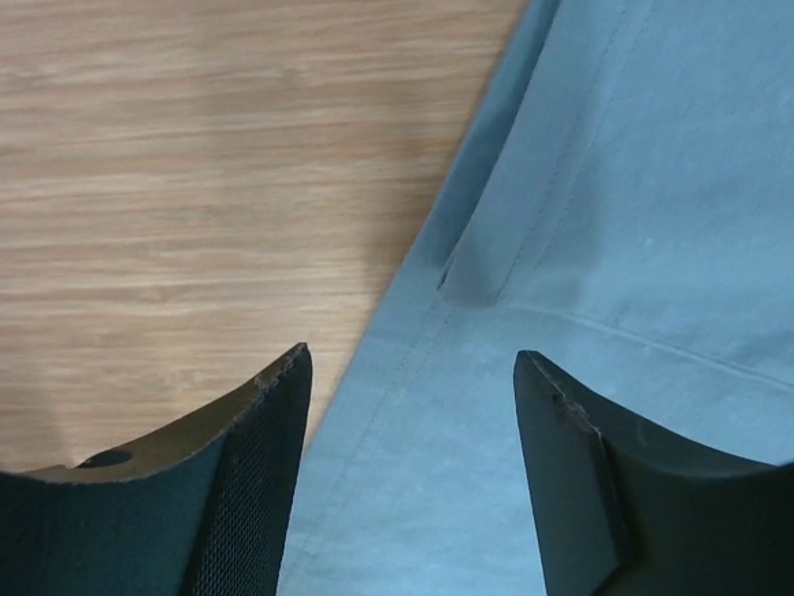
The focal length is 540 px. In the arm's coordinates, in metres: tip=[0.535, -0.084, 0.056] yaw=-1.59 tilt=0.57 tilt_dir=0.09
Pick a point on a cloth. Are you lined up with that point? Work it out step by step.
Cloth: pixel (649, 215)
Going straight down, the gripper lands at: (426, 314)
Error right in the picture ~ 0.068 m
Error up in the picture ~ 0.034 m
Picture right, in the arm's axes = (cos(yaw), sin(yaw)) = (cos(-1.59), sin(-1.59)) = (-0.019, -1.000)
Picture up, in the arm's axes = (-sin(yaw), cos(yaw)) = (1.000, -0.019)
Move = error right * picture right + error up * picture up = 0.068 * (-0.019, -1.000) + 0.034 * (1.000, -0.019) = (0.033, -0.069) m
Goal = tip + move = (0.535, -0.084) + (0.033, -0.069) = (0.568, -0.153) m
Length of the move = sqrt(0.033**2 + (-0.069)**2) = 0.076 m
Lined up (within 0.02 m)? 0.076 >= 0.02, so no
